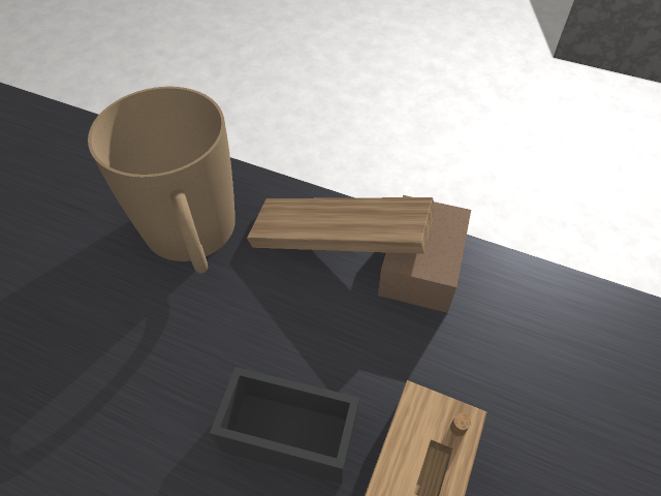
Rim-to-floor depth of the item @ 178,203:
11 centimetres
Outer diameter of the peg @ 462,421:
1 centimetre
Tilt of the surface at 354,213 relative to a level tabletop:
18°
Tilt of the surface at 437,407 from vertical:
90°
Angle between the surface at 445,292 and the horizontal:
90°
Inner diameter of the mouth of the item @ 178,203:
9 centimetres
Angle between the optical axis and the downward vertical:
36°
